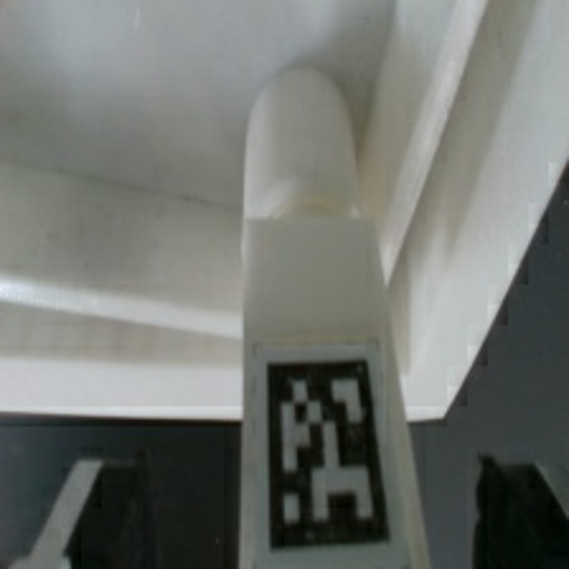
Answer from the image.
how far apart pixel (527, 26) and the white leg at (318, 306)
Report lengths in cm. Leave out the unit.
5.4
Is the white leg at (318, 306) located more distant from the camera compared to pixel (143, 295)? True or false?
false
What's the z-distance of pixel (163, 67) from the camera, in cm? Leave out the unit.
11.4
Seen from the camera, which is farther off, pixel (29, 120) or pixel (382, 488)?
pixel (29, 120)
Pixel (382, 488) and pixel (163, 67): distance, in cm? Leave out the unit.
8.7
